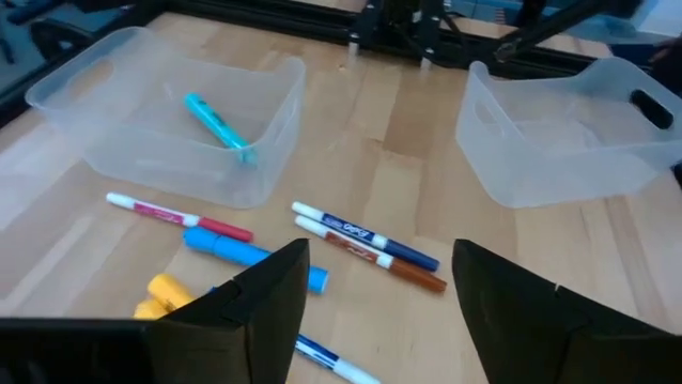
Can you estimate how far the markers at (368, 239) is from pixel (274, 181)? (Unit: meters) about 0.106 m
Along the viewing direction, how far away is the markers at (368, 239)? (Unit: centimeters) about 28.9 cm
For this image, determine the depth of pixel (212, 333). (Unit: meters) about 0.051 m
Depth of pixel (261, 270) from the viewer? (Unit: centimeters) about 8.2 cm
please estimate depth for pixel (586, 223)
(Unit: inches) about 13.0 in
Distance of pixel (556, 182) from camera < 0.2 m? nope
